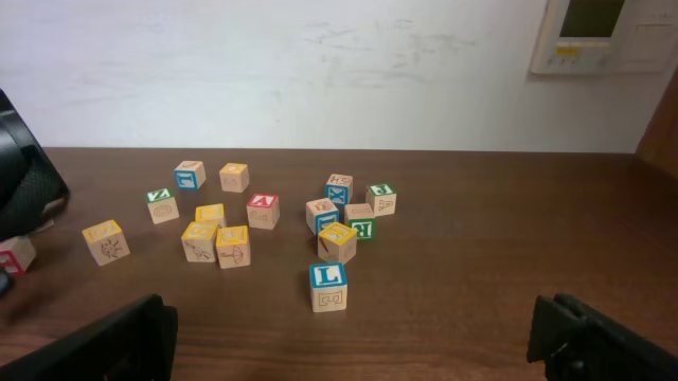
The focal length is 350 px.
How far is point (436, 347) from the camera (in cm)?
27.7
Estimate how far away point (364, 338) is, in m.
0.28
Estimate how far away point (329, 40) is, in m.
0.54
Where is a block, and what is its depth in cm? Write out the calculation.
Pixel: (107, 243)
Opposite edges: (99, 224), (114, 260)
Apparent size = sqrt((114 - 99)**2 + (260 - 224)**2) = 39 px
Actual size ~ 4.1 cm
Distance = focal length * actual size / apparent size = 350 * 4.1 / 39 = 36.8 cm
